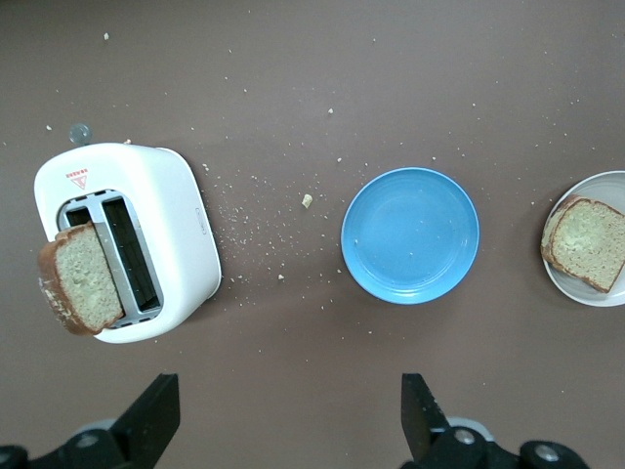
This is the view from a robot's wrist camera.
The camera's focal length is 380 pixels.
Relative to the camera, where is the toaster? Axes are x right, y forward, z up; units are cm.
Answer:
(-18.8, 39.9, 4.9)
